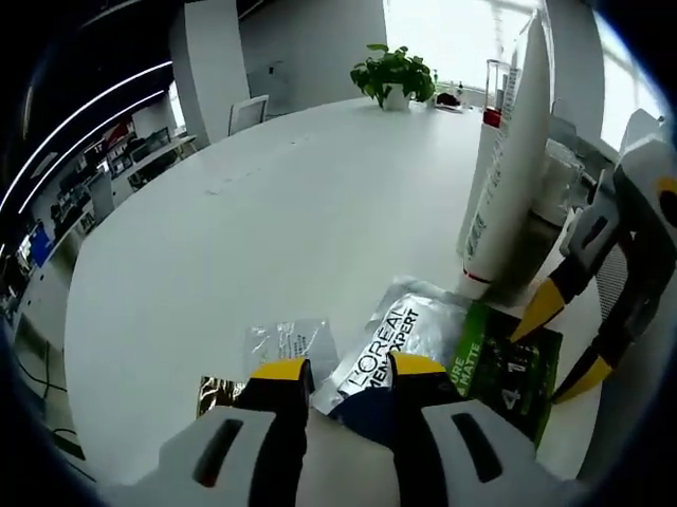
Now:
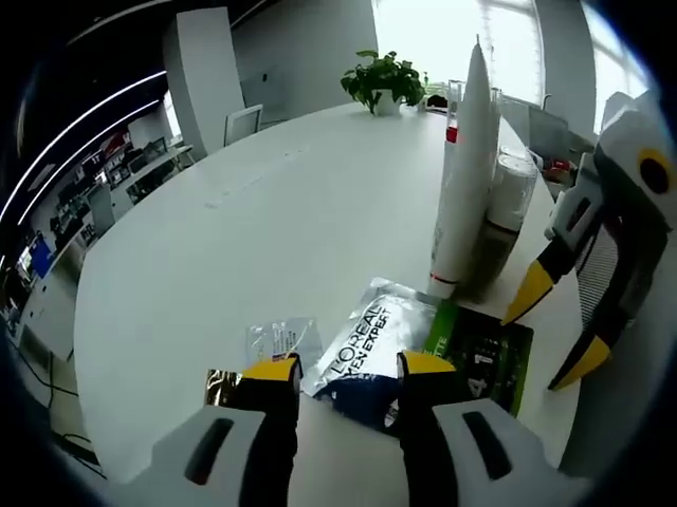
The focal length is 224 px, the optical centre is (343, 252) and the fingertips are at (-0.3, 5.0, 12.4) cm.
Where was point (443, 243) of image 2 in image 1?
[485, 237]
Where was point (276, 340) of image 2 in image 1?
[282, 345]
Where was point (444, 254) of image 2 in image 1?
[484, 249]
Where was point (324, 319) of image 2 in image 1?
[338, 321]
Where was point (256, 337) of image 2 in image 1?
[258, 341]
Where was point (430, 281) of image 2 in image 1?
[461, 279]
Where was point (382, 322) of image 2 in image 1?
[408, 326]
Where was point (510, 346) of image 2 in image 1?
[541, 353]
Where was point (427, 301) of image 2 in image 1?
[457, 302]
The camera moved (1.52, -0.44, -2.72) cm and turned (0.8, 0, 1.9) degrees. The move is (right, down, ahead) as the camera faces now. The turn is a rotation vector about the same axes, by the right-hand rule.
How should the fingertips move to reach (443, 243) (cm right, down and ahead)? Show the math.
Match in image 1: (485, 237)
Lens distortion: too large to triangulate
Depth ≈ 13.3 cm
Right of the camera ≈ 6.4 cm
Down from the camera ≈ -0.6 cm
Offset = (right, down, depth) − fingertips = (6.4, -0.6, 13.3) − (-0.3, 5.0, 12.4) = (6.7, -5.6, 0.9) cm
Between the fingers? no
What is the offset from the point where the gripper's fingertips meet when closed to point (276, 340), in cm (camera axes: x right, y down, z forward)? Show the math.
Match in image 1: (282, 345)
Lens distortion: too large to triangulate
Depth ≈ 16.9 cm
Right of the camera ≈ -5.5 cm
Down from the camera ≈ 7.2 cm
Offset = (right, down, depth) − fingertips = (-5.5, 7.2, 16.9) − (-0.3, 5.0, 12.4) = (-5.2, 2.2, 4.5) cm
Between the fingers? no
